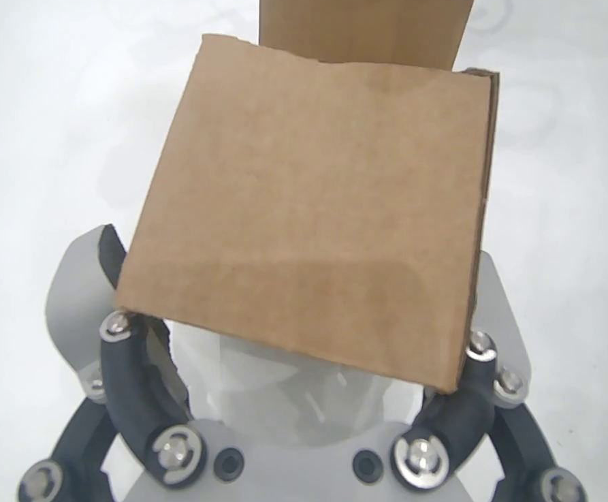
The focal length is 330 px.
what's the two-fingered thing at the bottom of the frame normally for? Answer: Grasping and holding objects
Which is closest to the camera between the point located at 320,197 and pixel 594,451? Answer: The point located at 320,197.
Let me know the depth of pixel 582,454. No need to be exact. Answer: 13 centimeters.
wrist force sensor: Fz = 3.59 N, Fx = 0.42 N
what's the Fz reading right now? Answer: 3.59 N
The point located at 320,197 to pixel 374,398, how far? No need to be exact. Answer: 10 centimeters.
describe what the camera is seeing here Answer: A two-fingered gripper is around a piece of brown cardboard, with more brown cardboard behind it, over a pale, slightly shiny surface.
